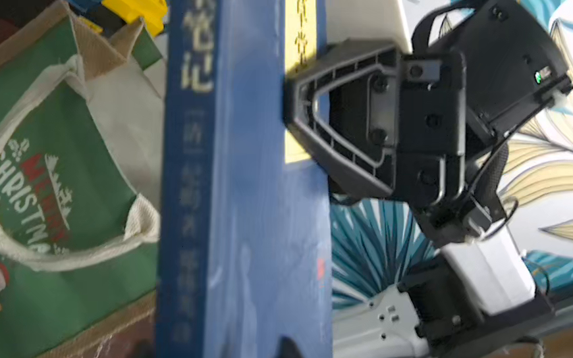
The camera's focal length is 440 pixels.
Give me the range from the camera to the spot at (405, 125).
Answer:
20.3 centimeters
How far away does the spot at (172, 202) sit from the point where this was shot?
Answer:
7.7 centimeters
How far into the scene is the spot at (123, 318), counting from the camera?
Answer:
38.2 centimeters
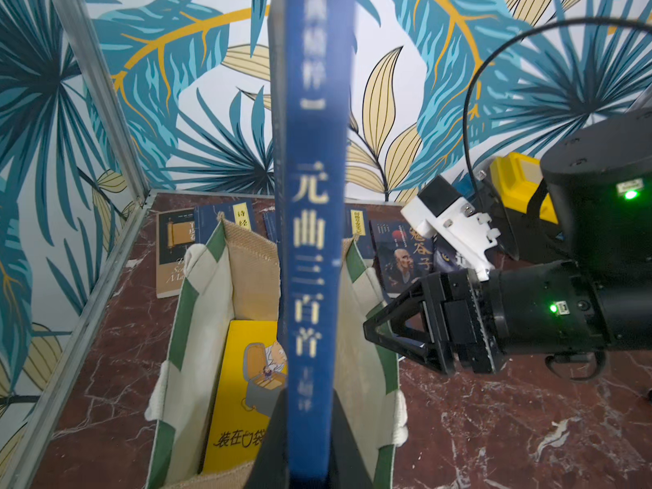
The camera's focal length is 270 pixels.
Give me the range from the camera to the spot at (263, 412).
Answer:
36.6 centimeters
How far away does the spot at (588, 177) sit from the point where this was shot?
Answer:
14.3 centimeters
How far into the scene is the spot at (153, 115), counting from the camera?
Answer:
56.1 centimeters
